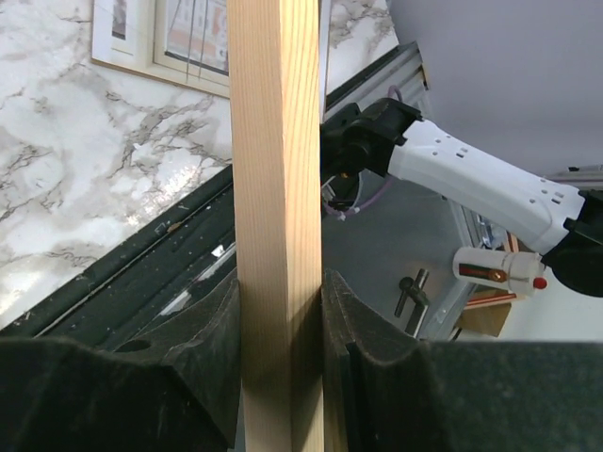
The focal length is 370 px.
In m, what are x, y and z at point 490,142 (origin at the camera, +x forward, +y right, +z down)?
(0.708, 0.360, -0.170)

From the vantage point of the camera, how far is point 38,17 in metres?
0.320

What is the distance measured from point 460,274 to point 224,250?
58.9 cm

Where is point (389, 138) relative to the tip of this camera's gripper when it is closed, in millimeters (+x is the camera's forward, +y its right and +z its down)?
(261, 102, -121)

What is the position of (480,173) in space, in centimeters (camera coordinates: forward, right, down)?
(38.6, 18.6, -6.0)

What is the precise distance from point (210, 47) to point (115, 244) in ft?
0.799

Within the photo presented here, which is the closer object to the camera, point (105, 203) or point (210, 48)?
point (105, 203)

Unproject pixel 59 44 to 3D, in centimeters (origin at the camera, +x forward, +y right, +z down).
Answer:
(33.1, -22.2, -16.9)

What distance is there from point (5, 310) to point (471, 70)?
0.729 meters

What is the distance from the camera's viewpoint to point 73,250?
353mm

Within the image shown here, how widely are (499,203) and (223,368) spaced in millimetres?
367

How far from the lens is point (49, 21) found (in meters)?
0.325

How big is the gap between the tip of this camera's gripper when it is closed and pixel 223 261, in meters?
0.323

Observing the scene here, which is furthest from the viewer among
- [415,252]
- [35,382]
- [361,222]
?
[415,252]

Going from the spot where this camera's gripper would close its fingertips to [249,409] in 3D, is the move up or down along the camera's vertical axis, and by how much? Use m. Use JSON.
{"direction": "down", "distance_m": 0.042}

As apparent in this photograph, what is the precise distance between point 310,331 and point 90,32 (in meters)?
0.376

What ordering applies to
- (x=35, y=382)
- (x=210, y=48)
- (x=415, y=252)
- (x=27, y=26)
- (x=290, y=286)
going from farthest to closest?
(x=415, y=252), (x=210, y=48), (x=27, y=26), (x=290, y=286), (x=35, y=382)

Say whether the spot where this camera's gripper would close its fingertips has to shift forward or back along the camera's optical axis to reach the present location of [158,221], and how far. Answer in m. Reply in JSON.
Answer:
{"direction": "forward", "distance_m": 0.258}

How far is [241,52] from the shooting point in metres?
0.104

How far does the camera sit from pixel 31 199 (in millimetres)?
328

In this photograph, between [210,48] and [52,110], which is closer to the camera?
[52,110]

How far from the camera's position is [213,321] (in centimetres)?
9.0

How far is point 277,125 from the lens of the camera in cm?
10.1

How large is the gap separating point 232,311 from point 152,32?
377 mm

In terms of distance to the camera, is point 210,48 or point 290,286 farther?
point 210,48

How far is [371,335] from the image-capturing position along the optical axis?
8.0cm

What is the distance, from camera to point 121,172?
37.5 cm
